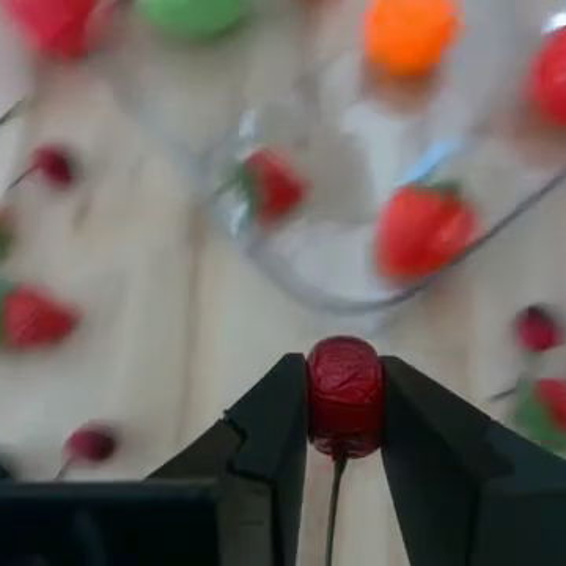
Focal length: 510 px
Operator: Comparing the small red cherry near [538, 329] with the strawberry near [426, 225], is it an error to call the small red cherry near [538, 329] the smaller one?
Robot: no
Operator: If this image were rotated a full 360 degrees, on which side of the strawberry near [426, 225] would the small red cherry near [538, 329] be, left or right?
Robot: right
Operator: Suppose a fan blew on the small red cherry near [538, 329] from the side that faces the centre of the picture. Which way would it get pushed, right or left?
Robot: right
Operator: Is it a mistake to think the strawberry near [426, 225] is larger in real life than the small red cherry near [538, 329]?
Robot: no
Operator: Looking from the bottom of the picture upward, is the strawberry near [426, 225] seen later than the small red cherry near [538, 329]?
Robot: yes
